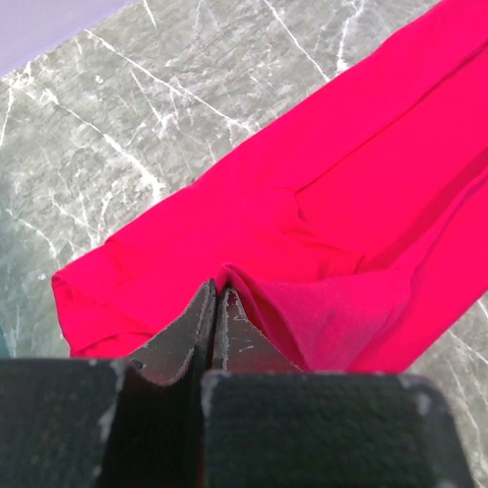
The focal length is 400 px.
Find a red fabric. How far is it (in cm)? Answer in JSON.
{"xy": [363, 219], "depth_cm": 38.5}
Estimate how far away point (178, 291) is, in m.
0.359
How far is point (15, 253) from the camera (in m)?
0.397
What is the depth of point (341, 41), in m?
0.487
